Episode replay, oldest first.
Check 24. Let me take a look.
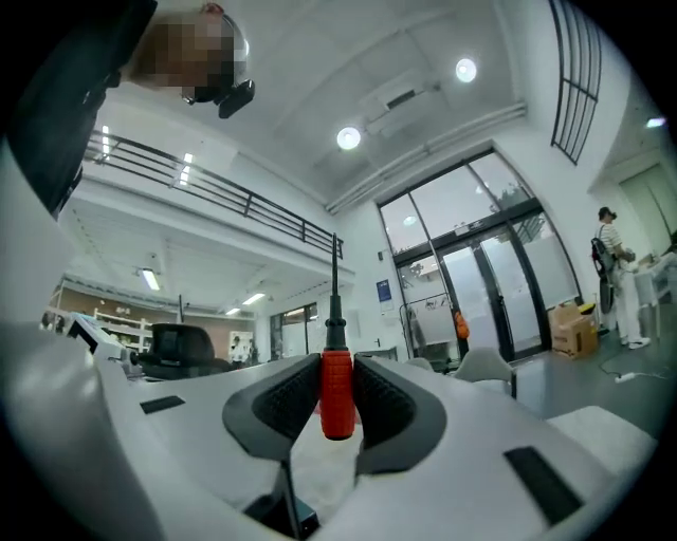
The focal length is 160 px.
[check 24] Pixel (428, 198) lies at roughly 3.5 meters from the camera.
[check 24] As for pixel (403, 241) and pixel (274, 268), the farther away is pixel (403, 241).
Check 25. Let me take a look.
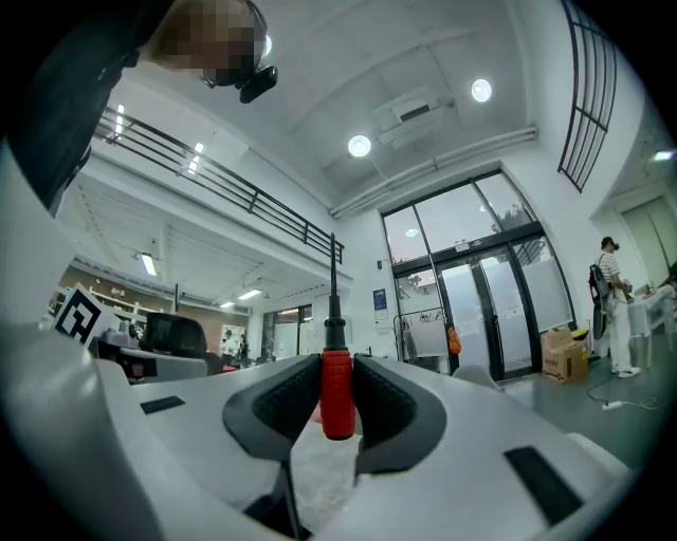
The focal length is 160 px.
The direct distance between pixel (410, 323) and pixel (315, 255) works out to 2.4 meters.
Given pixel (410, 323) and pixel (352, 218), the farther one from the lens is pixel (352, 218).
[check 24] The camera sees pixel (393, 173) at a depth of 3.6 meters.
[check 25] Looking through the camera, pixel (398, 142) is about 3.1 meters away.
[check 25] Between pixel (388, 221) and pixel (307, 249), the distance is 2.6 meters.
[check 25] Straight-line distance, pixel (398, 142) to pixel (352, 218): 2.4 meters.
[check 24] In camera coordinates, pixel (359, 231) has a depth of 4.2 meters.
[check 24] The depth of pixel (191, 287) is 3.4 meters.
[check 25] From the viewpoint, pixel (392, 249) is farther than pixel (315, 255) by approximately 0.8 meters.
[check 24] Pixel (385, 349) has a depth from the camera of 2.9 meters.
